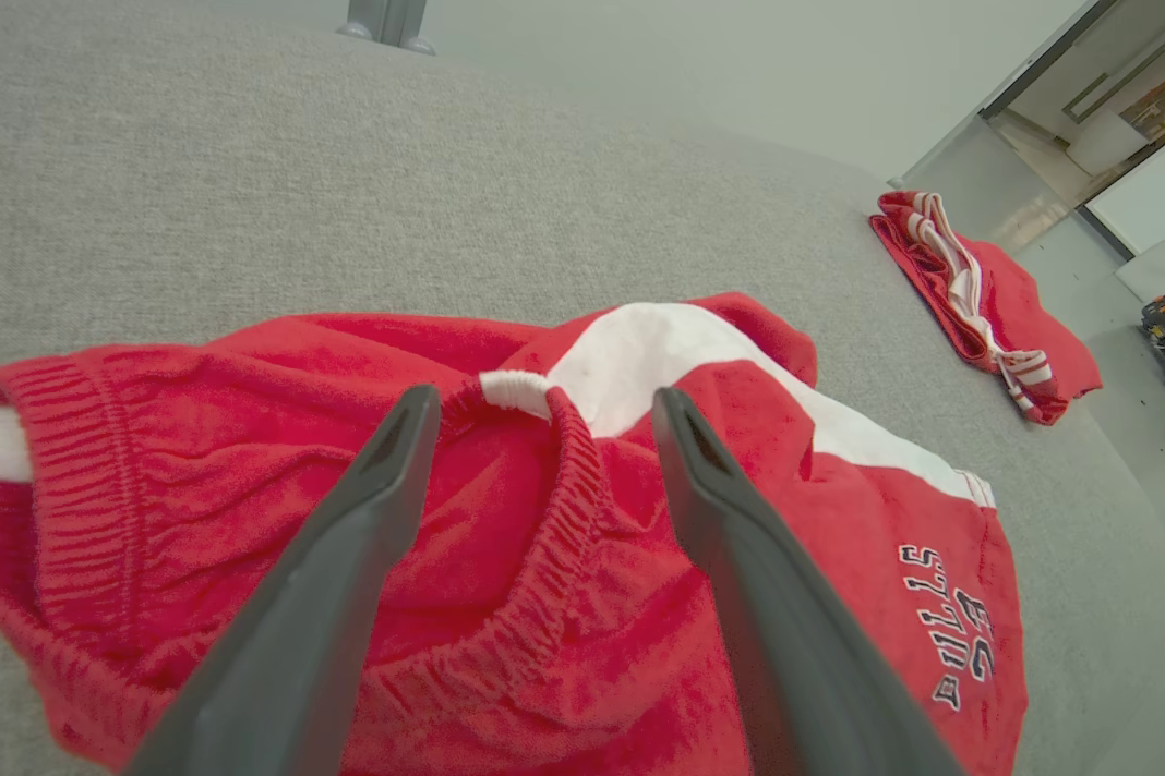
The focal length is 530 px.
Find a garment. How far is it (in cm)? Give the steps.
Location: (1012, 341)
Edges: (899, 191), (1066, 407)
Size in the image = sqrt((1066 - 899)^2 + (407 - 191)^2) = 273 px
Real size: about 19.4 cm
Depth = focal length * real size / size in the image = 530 * 19.4 / 273 = 37.7 cm
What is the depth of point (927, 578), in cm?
19.6
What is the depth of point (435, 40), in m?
0.585
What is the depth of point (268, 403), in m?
0.134
